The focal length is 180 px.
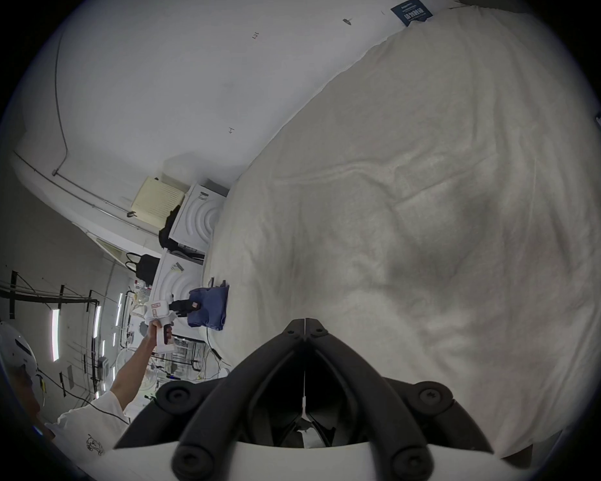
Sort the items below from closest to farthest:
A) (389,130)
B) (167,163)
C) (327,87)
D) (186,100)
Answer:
(389,130), (327,87), (186,100), (167,163)

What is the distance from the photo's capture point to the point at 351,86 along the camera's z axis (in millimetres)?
427

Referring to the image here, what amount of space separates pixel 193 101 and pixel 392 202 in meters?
1.328

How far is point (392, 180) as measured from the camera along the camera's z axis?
225 millimetres

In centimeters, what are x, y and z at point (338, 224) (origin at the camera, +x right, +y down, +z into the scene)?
(5.9, -2.6, 28.5)

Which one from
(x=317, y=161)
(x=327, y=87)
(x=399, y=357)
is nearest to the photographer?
(x=399, y=357)

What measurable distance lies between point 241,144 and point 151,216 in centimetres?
102.0

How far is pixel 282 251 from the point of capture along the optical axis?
1.292ft

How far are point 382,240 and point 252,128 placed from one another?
1.188 m

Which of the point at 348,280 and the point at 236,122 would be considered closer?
the point at 348,280

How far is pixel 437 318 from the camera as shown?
13.3 centimetres

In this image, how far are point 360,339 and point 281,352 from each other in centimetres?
15.6

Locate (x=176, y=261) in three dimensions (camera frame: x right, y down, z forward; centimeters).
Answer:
(-90.6, 14.9, 114.2)

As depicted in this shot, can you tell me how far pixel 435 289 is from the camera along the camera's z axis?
0.145 m

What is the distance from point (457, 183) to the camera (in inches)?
5.88

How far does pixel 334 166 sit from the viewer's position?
0.343 metres

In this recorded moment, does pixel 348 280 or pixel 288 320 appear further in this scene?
pixel 288 320

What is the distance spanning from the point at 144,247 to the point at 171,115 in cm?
150.4

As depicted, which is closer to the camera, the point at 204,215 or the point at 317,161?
the point at 317,161

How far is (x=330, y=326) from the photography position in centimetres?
23.2

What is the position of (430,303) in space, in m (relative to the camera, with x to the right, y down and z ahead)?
(0.127, 0.062, 0.144)

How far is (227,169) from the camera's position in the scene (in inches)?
55.77

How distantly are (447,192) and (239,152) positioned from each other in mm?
1390
